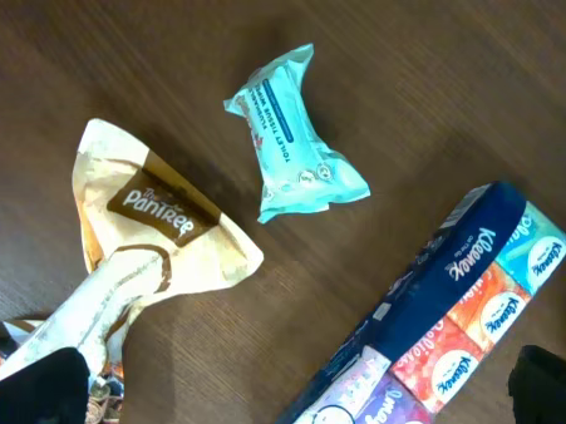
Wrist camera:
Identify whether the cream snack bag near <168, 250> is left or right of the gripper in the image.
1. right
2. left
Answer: 2.
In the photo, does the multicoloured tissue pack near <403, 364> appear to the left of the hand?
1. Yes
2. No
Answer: 2.
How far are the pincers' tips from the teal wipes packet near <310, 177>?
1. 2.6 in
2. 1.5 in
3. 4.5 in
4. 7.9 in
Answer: 4.
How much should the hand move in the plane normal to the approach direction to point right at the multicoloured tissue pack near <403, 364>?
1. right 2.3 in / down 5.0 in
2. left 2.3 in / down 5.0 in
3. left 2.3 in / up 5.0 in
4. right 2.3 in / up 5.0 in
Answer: 1.
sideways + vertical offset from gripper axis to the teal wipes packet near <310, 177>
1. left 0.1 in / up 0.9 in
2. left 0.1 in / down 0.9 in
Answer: 2.
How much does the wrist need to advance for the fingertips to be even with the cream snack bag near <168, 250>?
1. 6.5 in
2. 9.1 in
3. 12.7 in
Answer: 1.
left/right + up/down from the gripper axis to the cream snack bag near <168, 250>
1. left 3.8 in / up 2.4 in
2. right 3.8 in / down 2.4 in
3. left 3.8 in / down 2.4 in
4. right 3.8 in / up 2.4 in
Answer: 3.
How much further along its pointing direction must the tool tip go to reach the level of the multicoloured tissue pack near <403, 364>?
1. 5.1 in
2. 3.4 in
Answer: 1.
